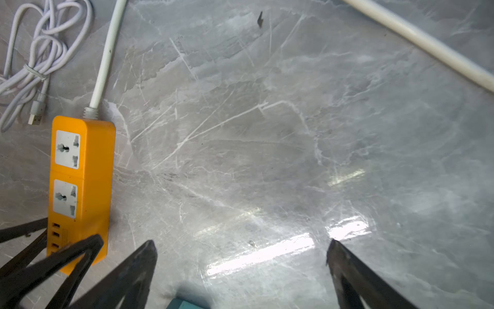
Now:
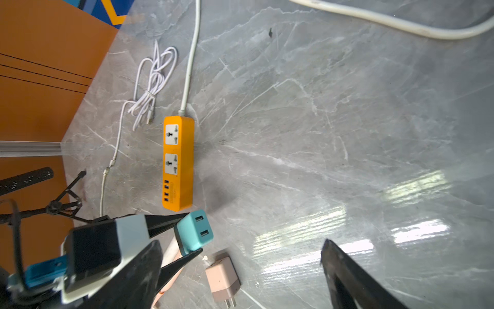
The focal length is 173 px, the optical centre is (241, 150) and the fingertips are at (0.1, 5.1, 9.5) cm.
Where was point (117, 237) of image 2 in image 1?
out of view
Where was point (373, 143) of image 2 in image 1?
[393, 218]
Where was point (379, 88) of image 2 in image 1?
[411, 144]
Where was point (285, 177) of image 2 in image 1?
[266, 245]
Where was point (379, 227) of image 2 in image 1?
out of view
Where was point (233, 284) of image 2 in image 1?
out of view
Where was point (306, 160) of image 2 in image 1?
[299, 226]
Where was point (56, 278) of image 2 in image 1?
out of view
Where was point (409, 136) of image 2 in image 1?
[440, 217]
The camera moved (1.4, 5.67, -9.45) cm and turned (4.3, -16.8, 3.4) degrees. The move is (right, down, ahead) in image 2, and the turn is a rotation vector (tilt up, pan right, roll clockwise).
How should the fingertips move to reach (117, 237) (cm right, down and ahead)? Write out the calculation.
Match in image 1: out of view, so can't triangulate
Depth ≈ 13.4 cm
Right of the camera ≈ -9.6 cm
Down from the camera ≈ 6.2 cm
Offset = (right, down, depth) - fingertips = (-9.6, 6.2, 13.4) - (0.1, 5.1, 9.5) = (-9.7, 1.1, 3.9) cm
Would the fingertips close on that exact spot? no
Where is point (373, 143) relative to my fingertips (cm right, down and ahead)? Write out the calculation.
Match in image 1: (393, 218)
Lens distortion: small
Without the rotation = (393, 218) rotated by (-4.3, 16.8, -3.4) degrees = (537, 252)
Disparity in x = 537 - 373 = 164 px
Pixels from centre = 537 - 241 = 296 px
Depth = (focal length × move right - pixels from centre × move ahead) / disparity = (173 × 1.4 - 296 × (-9.45)) / 164 = (242.2 - (-2797.2)) / 164 = 3039.4 / 164 = 18.5 cm
Right of the camera = (x - centre x) × depth / focal length = (373 - 241) × 18.5 / 173 = 14.1 cm
Down from the camera = (y - centre y) × depth / focal length = (143 - 150) × 18.5 / 173 = -0.7 cm
Offset = (right, down, depth) - fingertips = (14.1, -0.7, 18.5) - (0.1, 5.1, 9.5) = (14.0, -5.8, 9.0) cm
Would the fingertips close on that exact spot? no
